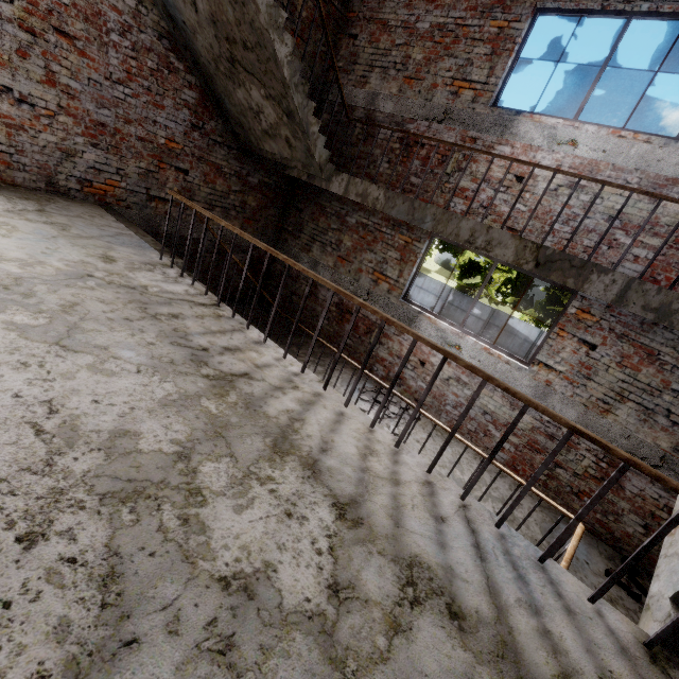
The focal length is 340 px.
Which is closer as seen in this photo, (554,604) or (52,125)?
(554,604)

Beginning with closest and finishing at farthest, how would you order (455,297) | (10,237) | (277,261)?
(10,237)
(277,261)
(455,297)

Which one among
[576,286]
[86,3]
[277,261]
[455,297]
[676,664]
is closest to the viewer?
[676,664]

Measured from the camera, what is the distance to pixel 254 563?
1.39 meters

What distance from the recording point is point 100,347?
2.26 metres

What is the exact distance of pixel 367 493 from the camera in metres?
1.97

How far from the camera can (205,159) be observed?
20.7 feet

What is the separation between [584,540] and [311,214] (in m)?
7.85

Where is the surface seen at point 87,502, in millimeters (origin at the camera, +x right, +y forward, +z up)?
(-1018, 1371, -658)

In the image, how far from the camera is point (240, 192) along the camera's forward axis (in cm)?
716

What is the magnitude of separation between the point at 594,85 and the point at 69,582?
737 cm

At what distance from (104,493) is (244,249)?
723 cm

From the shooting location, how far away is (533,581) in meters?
1.84

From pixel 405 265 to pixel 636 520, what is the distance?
5.37 m

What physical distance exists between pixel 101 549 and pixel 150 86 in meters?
6.38

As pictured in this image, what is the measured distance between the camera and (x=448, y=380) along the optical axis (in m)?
6.39

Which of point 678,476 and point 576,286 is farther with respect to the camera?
point 678,476

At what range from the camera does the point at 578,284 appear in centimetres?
379

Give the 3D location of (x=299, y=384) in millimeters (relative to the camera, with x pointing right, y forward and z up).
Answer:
(-324, 2762, -367)

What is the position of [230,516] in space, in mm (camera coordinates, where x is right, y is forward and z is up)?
(-494, 1542, -802)

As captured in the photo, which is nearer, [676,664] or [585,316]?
[676,664]

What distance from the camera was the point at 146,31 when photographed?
4828 millimetres

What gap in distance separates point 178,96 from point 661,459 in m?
9.07
